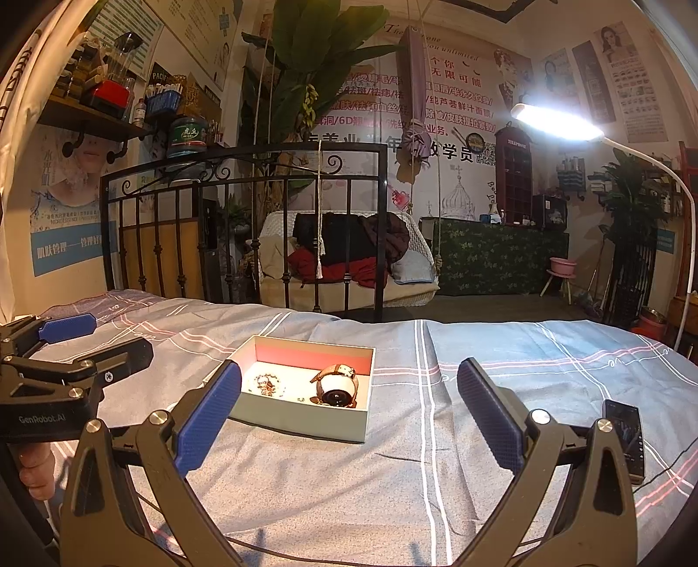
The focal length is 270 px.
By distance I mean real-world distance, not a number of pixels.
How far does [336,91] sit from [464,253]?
6.514ft

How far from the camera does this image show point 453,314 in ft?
6.520

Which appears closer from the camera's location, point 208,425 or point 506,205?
point 208,425

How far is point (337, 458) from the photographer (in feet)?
0.747

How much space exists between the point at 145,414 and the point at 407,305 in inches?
56.51

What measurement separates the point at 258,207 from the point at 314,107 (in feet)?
3.497

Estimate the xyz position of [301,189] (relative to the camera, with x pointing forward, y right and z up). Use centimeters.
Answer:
(251.0, -45.9, 91.1)

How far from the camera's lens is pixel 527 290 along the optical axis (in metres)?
2.440

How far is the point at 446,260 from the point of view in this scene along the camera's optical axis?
2.363 metres

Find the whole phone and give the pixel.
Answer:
(623, 439)

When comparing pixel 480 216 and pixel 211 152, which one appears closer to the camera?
pixel 211 152

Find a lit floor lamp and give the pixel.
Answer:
(558, 120)

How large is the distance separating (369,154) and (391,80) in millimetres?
990

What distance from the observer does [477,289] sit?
7.923 ft

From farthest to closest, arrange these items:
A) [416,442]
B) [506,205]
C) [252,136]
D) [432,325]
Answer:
[506,205]
[252,136]
[432,325]
[416,442]

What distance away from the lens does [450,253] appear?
2.355 meters

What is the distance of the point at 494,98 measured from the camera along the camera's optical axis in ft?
7.877

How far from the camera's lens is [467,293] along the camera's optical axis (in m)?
2.419

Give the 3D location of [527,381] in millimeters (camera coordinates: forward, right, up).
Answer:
(315, 267, -149)
